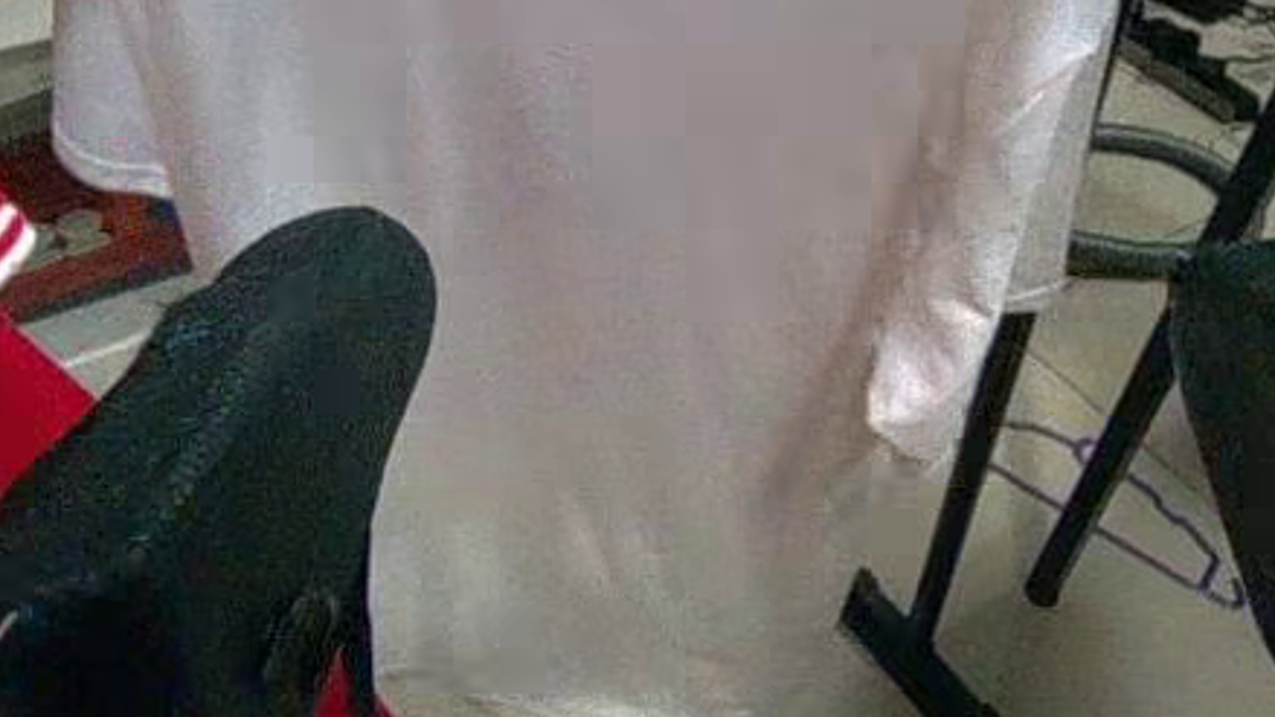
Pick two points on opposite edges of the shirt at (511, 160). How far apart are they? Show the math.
Actual size ≈ 36.2 cm
Opposite edges: (57, 12), (998, 320)
Apparent size = √((998 − 57)² + (320 − 12)²) = 990 px
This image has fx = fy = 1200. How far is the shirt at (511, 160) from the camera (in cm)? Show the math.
Depth = focal length × actual size ÷ apparent size = 1200 × 36.2 ÷ 990 = 43.9 cm
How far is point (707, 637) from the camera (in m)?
0.614
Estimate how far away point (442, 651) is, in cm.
61.8
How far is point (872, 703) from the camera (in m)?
0.947
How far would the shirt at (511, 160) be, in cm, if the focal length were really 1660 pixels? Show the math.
Depth = focal length × actual size ÷ apparent size = 1660 × 36.2 ÷ 990 = 60.7 cm
